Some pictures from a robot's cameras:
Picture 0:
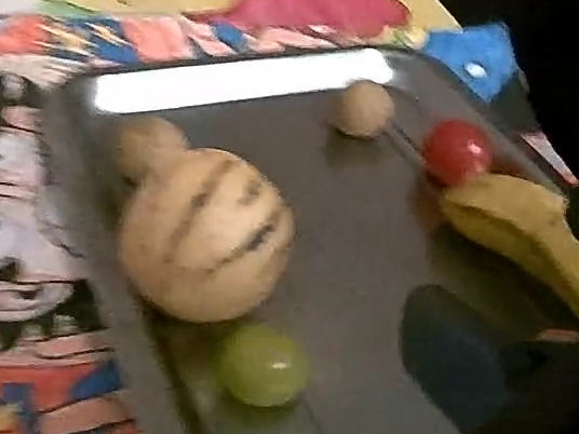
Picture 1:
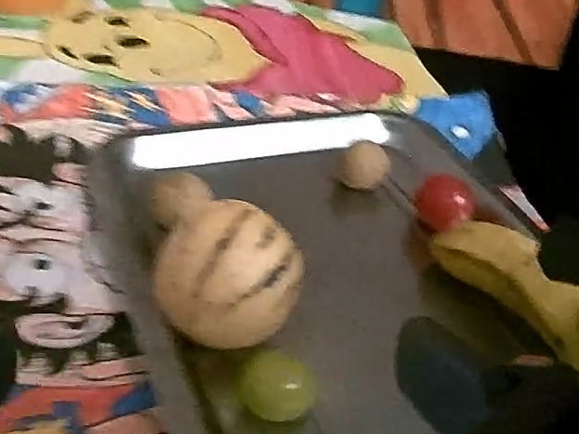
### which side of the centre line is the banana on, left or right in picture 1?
right

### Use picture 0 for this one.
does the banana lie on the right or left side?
right

